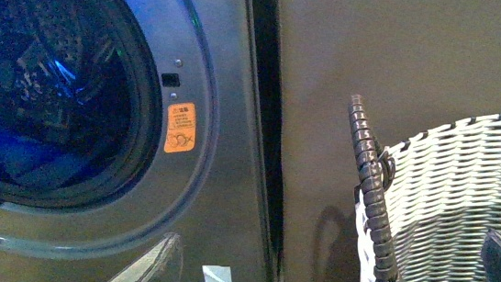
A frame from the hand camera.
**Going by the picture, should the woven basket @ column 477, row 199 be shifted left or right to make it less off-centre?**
Left

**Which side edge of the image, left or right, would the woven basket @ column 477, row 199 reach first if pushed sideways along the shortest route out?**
Right

